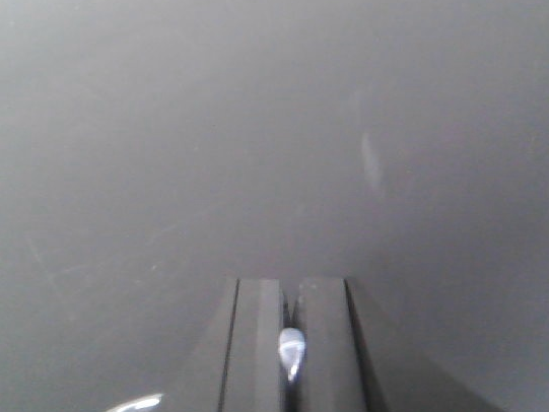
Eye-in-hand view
What is the distance between the camera and the spot at pixel (396,209)?
302 millimeters
What's the distance from my viewpoint to the spot at pixel (170,258)?
307 millimeters
Measure the straight-line distance from the spot at pixel (542,70) to the spot at pixel (396,209).
151 millimeters
What's the camera depth reading for the spot at pixel (509,379)?
254 millimeters
Camera distance of the spot at pixel (255,329)?
93 millimeters
